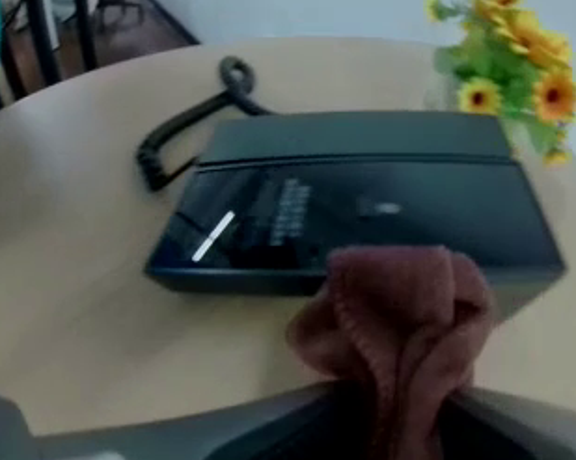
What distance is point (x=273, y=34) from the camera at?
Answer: Point (x=273, y=34) is at a depth of 1.109 m.
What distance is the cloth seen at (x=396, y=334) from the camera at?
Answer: The cloth seen at (x=396, y=334) is at a depth of 0.087 m.
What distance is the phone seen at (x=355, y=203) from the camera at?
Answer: The phone seen at (x=355, y=203) is at a depth of 0.126 m.
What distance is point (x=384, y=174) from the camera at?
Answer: Point (x=384, y=174) is at a depth of 0.132 m.
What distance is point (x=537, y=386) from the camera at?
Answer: Point (x=537, y=386) is at a depth of 0.131 m.
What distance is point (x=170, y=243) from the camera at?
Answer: Point (x=170, y=243) is at a depth of 0.145 m.
